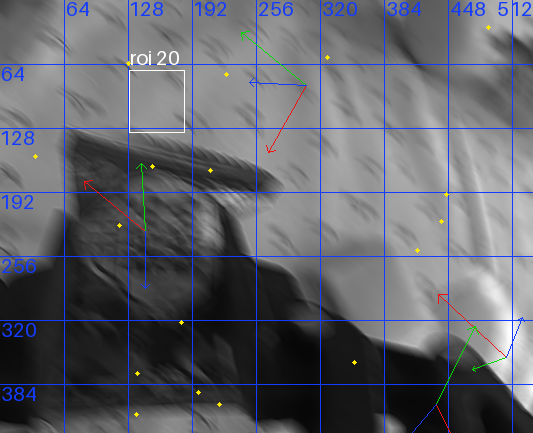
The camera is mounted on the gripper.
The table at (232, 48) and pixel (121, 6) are 0.072 metres apart.
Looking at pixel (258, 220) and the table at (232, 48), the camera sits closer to pixel (258, 220).
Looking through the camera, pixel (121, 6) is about 0.257 metres away.
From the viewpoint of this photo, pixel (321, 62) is 0.317 metres away.
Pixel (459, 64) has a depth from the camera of 0.362 metres.
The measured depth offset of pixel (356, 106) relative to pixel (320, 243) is 0.067 metres.
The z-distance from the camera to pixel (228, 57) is 0.275 metres.
